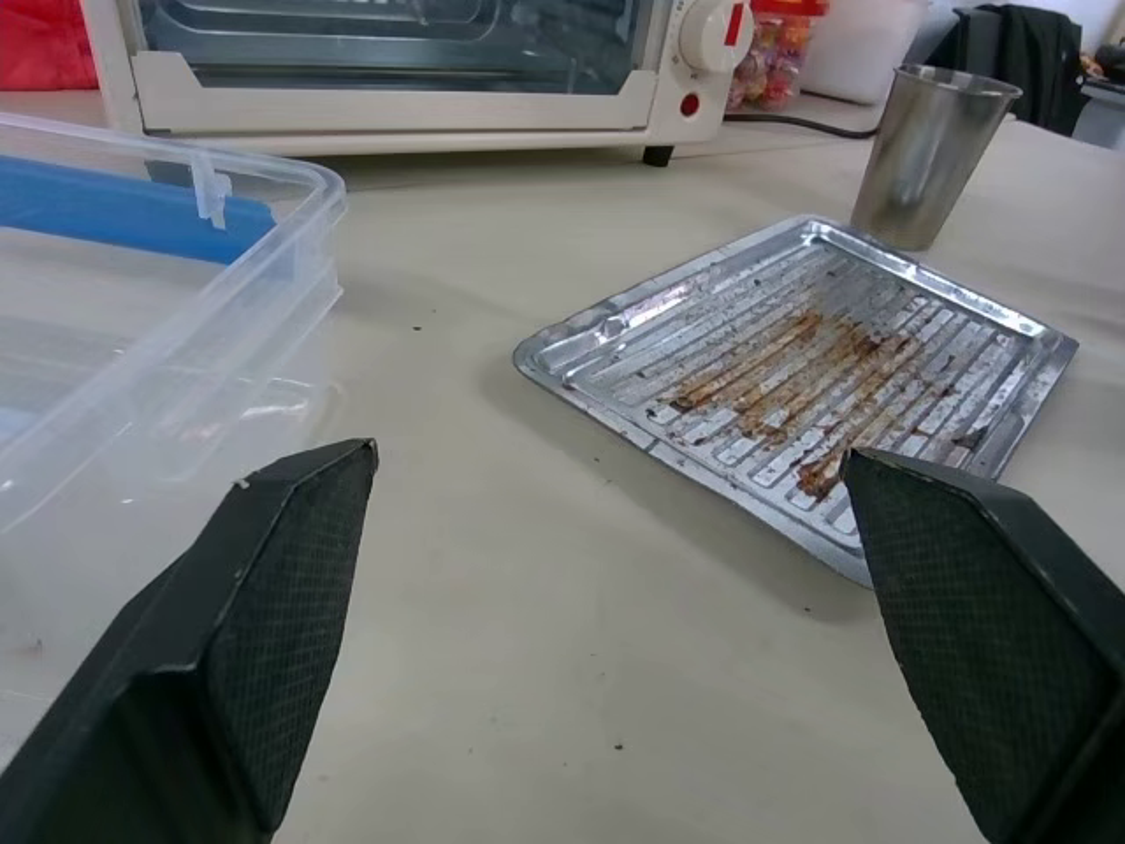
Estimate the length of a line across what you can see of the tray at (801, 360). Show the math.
Physical size ≈ 15.2 cm
Opposite edges: (662, 275), (993, 479)
Size in the image = √((993 − 662)² + (479 − 275)²) = 389 px
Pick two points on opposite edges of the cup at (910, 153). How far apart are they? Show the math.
Physical size ≈ 5.3 cm
Opposite edges: (875, 141), (971, 174)
Size in the image = √((971 − 875)² + (174 − 141)²) = 102 px
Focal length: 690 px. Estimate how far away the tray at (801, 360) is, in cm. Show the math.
Distance from the camera = focal length × physical size ÷ size in the image = 690 × 15.2 ÷ 389 = 27.0 cm
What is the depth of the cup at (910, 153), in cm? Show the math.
Distance from the camera = focal length × physical size ÷ size in the image = 690 × 5.3 ÷ 102 = 35.9 cm
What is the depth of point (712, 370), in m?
0.25
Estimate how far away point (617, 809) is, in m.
0.13
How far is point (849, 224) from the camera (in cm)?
40.9
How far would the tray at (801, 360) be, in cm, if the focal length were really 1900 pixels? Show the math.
Distance from the camera = focal length × physical size ÷ size in the image = 1900 × 15.2 ÷ 389 = 74.2 cm
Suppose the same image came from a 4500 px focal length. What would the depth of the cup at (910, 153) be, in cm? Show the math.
Distance from the camera = focal length × physical size ÷ size in the image = 4500 × 5.3 ÷ 102 = 233.8 cm
